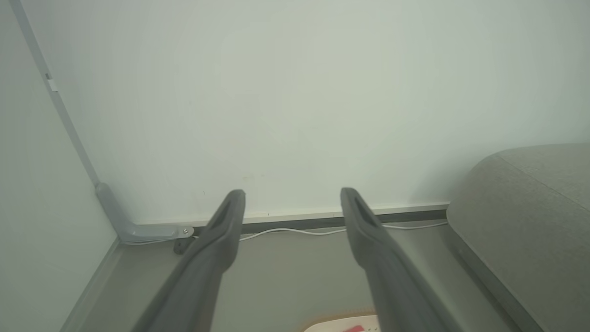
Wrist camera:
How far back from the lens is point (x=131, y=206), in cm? 69.5
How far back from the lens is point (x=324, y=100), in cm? 59.2
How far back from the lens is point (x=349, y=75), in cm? 56.7
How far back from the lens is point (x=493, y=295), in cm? 57.8
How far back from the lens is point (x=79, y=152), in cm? 55.5
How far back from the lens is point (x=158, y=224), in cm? 72.5
